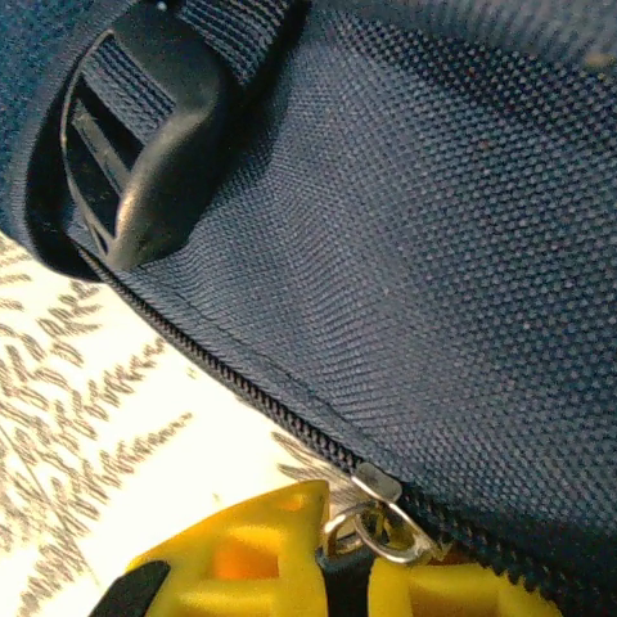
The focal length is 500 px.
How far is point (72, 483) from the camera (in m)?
0.107
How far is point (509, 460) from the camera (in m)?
0.067
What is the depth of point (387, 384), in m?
0.076
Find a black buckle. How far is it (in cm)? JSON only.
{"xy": [143, 196], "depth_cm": 7.8}
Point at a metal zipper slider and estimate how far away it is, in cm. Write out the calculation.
Position in the image: (377, 523)
Edges: (346, 509), (436, 560)
Size in pixels = √((436 - 346)² + (560 - 509)²) = 103 px
True size ≈ 1.4 cm
Distance = focal length × true size / size in pixels = 500 × 1.4 / 103 = 6.8 cm
